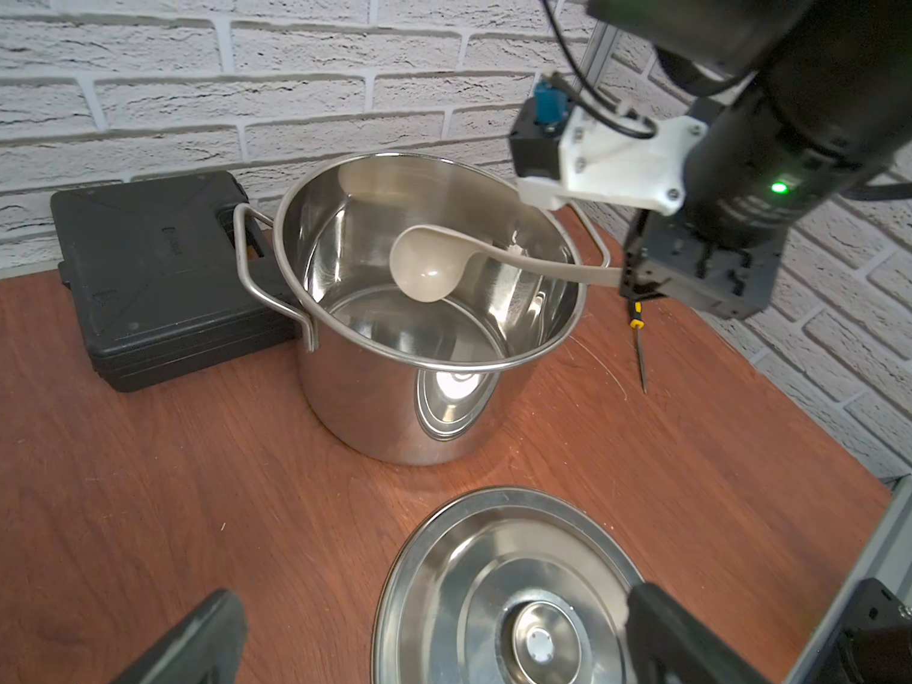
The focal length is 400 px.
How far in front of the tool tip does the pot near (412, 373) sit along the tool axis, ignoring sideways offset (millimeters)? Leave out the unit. 188
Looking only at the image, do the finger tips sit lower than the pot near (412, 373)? yes
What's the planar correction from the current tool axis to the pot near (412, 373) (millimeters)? left: 18 and down: 41
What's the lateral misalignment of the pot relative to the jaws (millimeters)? left: 18
